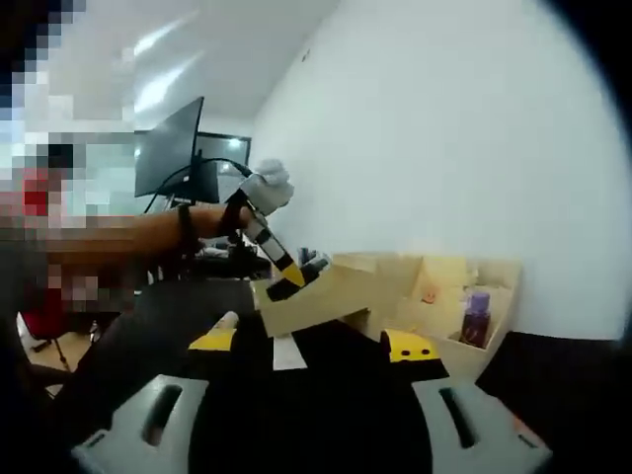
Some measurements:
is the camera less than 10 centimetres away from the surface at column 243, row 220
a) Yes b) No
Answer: b)
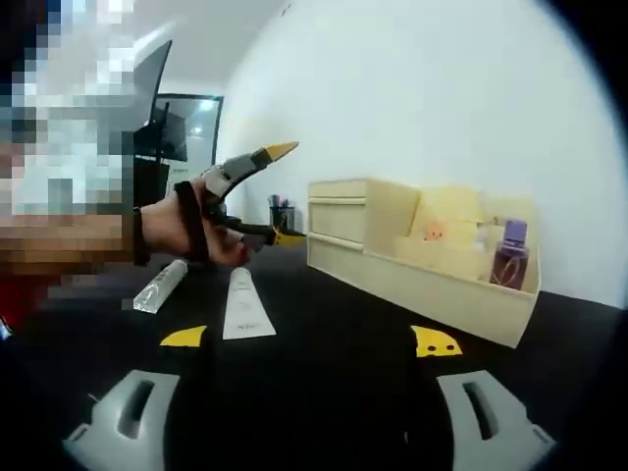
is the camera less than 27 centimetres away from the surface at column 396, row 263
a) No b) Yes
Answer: b)
